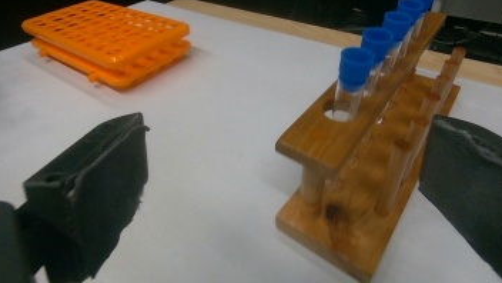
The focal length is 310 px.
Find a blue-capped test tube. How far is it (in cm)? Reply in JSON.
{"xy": [355, 57], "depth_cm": 16.0}
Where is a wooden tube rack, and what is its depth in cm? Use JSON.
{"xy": [340, 215], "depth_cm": 20.7}
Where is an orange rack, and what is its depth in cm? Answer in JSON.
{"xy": [119, 43], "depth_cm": 37.9}
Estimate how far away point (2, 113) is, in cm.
35.3
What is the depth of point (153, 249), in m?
0.212
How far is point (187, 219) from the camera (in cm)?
22.9
